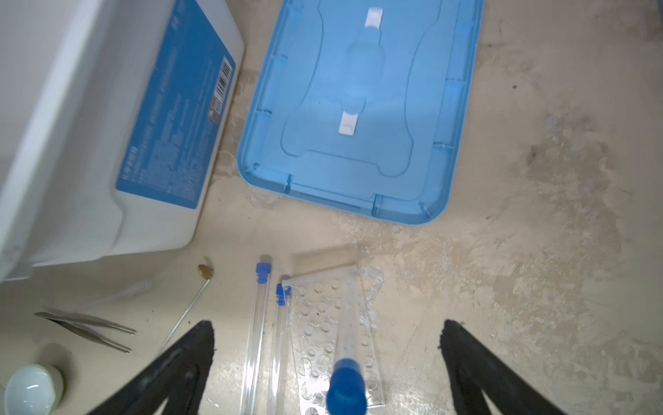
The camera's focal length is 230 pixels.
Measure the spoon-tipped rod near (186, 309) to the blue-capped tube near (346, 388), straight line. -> 257 millimeters
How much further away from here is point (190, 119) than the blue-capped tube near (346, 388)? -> 151 millimeters
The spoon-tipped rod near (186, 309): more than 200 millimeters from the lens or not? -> yes
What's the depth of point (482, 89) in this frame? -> 272 millimeters
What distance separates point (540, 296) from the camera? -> 229 millimeters
